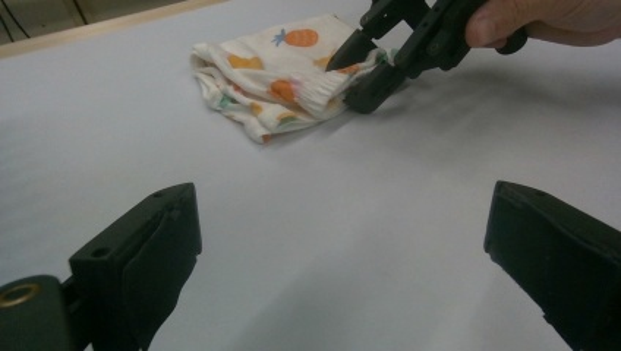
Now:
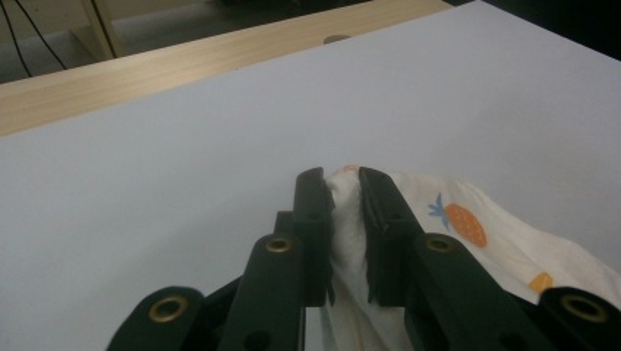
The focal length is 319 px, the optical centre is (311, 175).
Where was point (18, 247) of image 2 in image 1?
[49, 96]
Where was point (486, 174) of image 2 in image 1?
hidden
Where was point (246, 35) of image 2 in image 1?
out of view
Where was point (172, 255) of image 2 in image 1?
[146, 92]
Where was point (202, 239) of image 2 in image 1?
[166, 85]
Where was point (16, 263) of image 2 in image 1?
[50, 102]
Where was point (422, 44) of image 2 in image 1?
out of view
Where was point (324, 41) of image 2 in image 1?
out of view
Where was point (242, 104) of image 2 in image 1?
[196, 26]
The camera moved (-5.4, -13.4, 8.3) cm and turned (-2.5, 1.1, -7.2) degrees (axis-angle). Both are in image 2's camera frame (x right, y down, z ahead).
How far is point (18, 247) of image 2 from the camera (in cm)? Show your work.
In image 1: (49, 96)
Lens distortion: small
Without the rotation = (49, 96) rotated by (2.5, -1.1, 7.2) degrees = (48, 46)
Shift in y = 46 - 247 = -201 px
Pixels from centre = 46 - 175 = -129 px
Depth = (focal length × move down - pixels from centre × move ahead) / shift = (319 × (-13.4) - (-129) × 8.3) / (-201) = (-4274.6 - (-1070.7)) / (-201) = -3203.9 / (-201) = 15.9 cm
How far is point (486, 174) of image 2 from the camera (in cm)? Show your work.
In image 1: hidden, so can't triangulate
Estimated depth ≈ 22.7 cm
